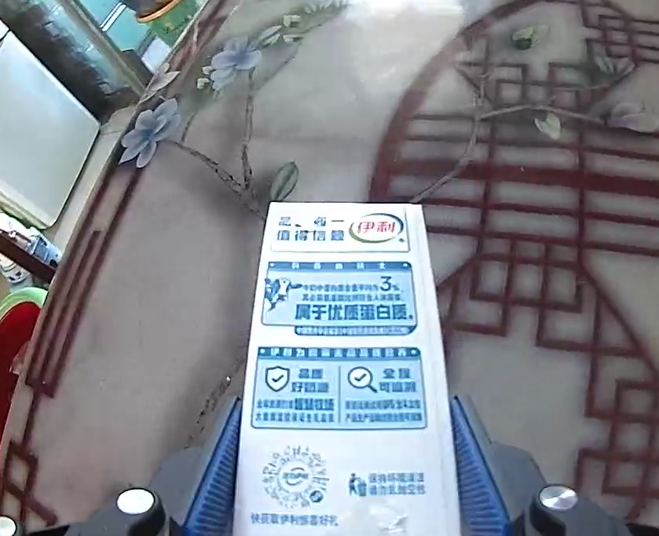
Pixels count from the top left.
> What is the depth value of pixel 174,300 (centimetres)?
It's roughly 27.4 centimetres from the lens.
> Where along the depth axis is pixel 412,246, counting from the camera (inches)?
5.7 inches, roughly.
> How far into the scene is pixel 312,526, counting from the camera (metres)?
Maybe 0.094 metres.
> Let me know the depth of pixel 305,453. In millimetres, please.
105 millimetres from the camera.
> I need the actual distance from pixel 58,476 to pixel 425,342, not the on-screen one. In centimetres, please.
Roughly 25.9 centimetres.
